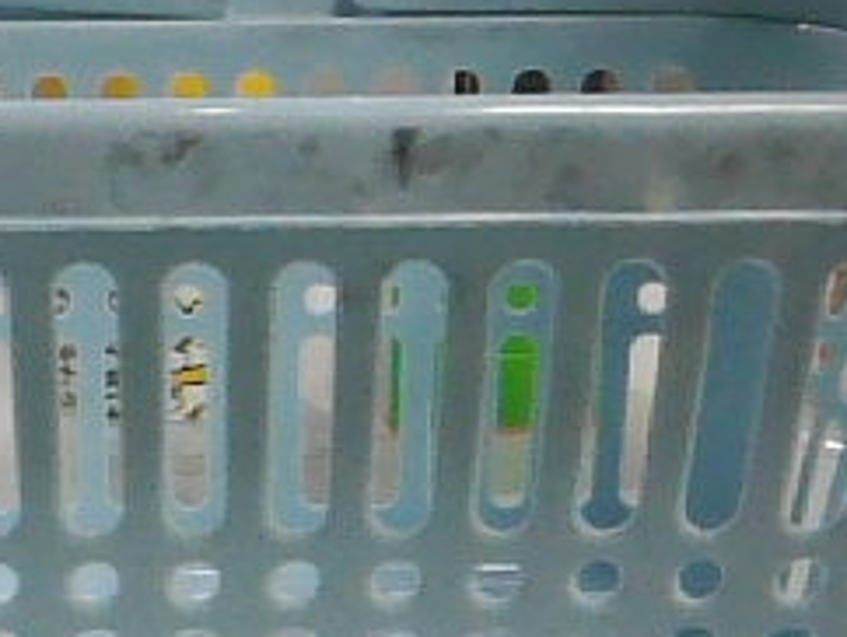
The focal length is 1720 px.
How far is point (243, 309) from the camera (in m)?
0.30
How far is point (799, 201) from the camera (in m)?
0.27
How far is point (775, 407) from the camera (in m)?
0.31
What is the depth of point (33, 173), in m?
0.27
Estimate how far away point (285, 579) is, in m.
0.33
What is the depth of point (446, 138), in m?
0.27
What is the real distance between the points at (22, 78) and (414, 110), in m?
0.23
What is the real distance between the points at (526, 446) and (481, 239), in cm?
4.0
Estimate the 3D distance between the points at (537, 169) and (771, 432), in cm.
7.6
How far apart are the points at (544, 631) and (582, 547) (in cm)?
1.9
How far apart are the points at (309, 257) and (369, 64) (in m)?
0.20
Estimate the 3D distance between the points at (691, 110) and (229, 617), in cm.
12.4
